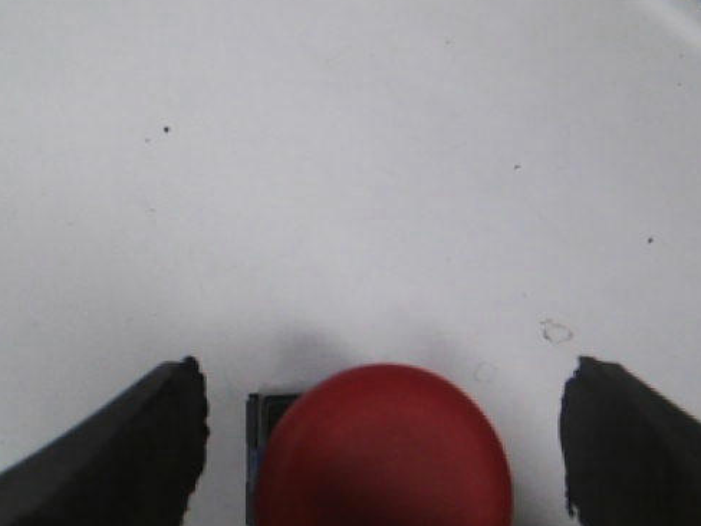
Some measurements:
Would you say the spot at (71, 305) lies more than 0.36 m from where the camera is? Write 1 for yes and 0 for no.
0

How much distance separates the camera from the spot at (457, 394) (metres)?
0.108

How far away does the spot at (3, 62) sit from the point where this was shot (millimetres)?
178

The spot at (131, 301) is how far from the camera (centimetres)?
17.3

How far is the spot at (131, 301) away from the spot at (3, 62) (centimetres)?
6.7

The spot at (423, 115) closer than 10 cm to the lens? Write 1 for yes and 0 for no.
0

